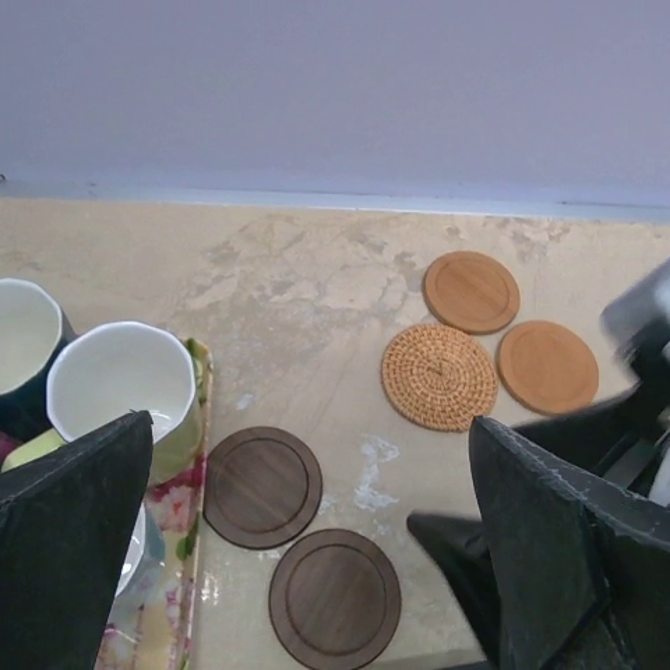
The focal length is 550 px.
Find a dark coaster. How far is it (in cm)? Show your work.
Pixel: (335, 599)
Edges: (270, 599), (399, 599)
Size in the image = 399 − 270 = 129 px
Physical size ≈ 8.8 cm
Distance from the camera = focal length × physical size / size in the image = 550 × 8.8 / 129 = 37.5 cm
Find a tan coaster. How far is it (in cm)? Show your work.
Pixel: (437, 373)
Edges: (382, 358), (496, 396)
Size in the image = √((496 − 382)² + (396 − 358)²) = 120 px
Physical size ≈ 10.0 cm
Distance from the camera = focal length × physical size / size in the image = 550 × 10.0 / 120 = 45.8 cm
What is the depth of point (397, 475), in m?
0.418
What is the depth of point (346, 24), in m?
0.415
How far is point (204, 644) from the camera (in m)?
0.351
